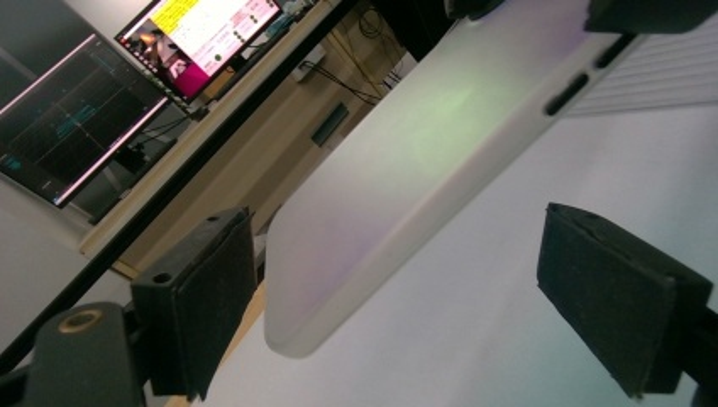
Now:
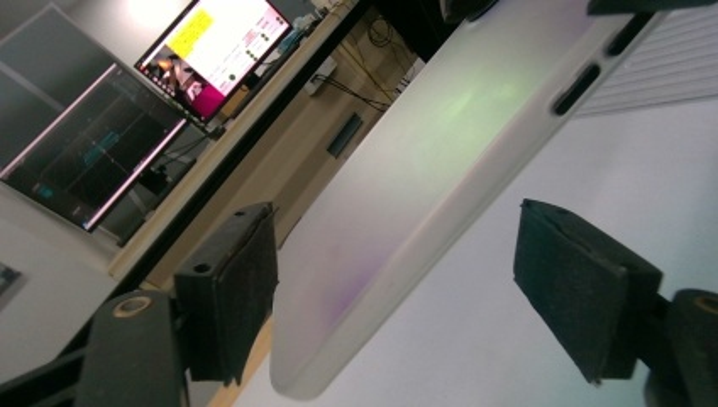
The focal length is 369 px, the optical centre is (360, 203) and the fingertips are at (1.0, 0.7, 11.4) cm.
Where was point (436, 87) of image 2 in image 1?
[434, 80]
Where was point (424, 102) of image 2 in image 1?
[422, 93]
